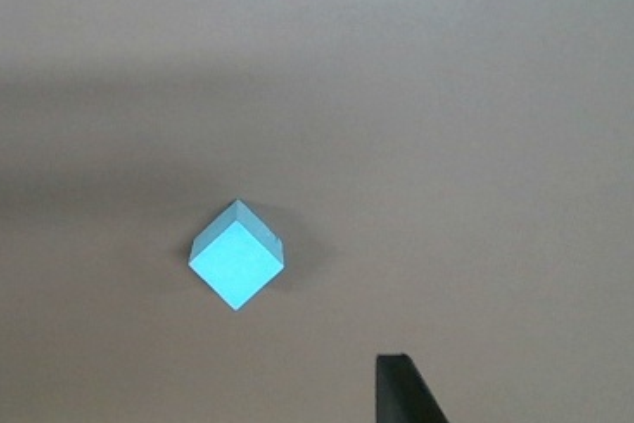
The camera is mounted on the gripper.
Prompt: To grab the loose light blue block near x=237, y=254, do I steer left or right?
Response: right

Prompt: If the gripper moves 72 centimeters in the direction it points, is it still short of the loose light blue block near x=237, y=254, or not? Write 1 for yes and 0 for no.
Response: 0

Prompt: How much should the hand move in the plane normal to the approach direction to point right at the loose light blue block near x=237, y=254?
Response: right: 2.5 centimeters / down: 9.9 centimeters

